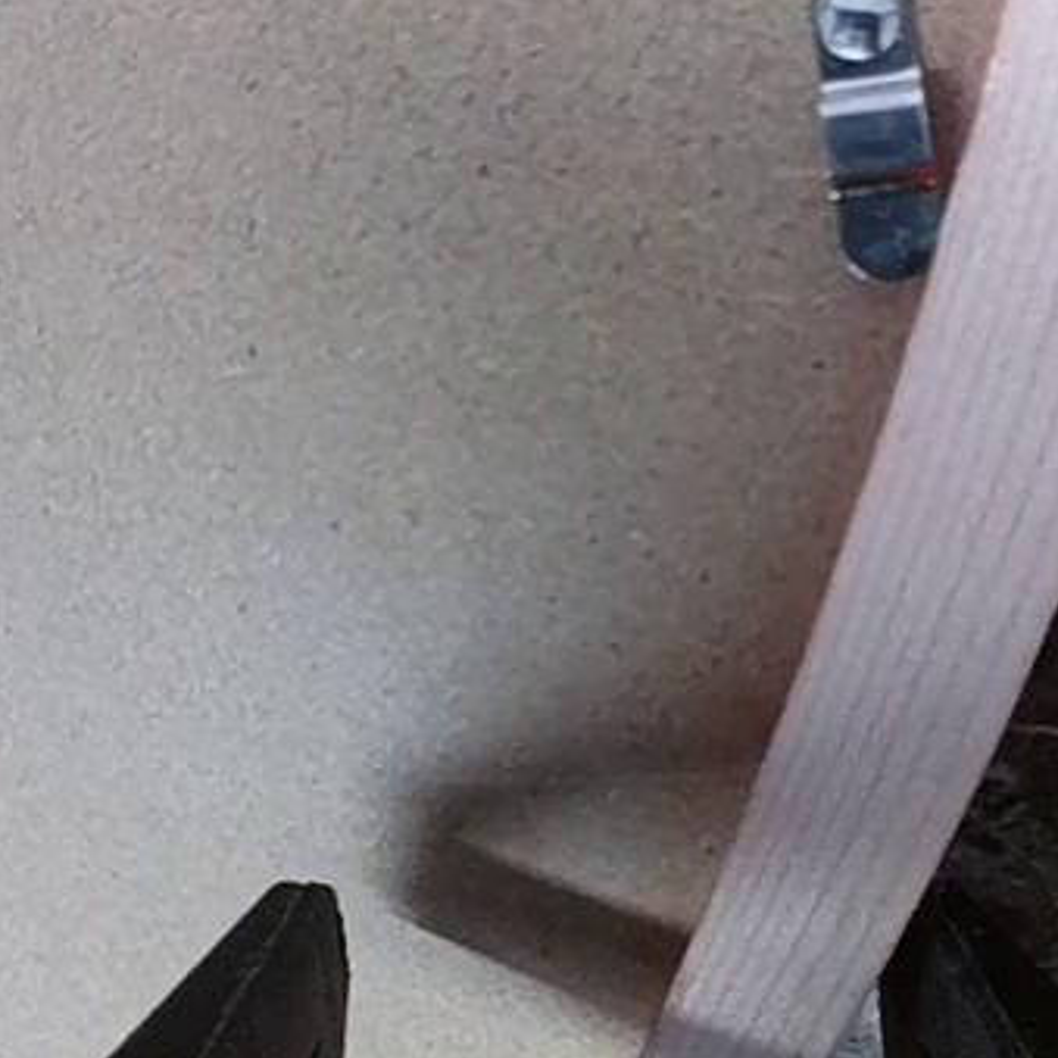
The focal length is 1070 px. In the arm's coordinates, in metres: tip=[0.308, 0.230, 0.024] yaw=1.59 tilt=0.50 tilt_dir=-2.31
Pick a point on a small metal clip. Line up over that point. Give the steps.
Small metal clip: at (869, 79)
Where the gripper would land: (633, 909)
Error right in the picture ≈ 0.021 m
Error up in the picture ≈ 0.077 m
Picture right, in the arm's axes = (cos(yaw), sin(yaw)) = (cos(1.59), sin(1.59)) = (-0.019, 1.000)
Picture up, in the arm's axes = (-sin(yaw), cos(yaw)) = (-1.000, -0.019)
Move = error right × picture right + error up × picture up = 0.021 × (-0.019, 1.000) + 0.077 × (-1.000, -0.019) = (-0.077, 0.020) m
Goal = tip + move = (0.308, 0.230) + (-0.077, 0.020) = (0.231, 0.250) m
Distance to move = √((-0.077)² + 0.020²) = 0.080 m
Already lined up (within 0.02 m)? 0.080 ≥ 0.02, so no
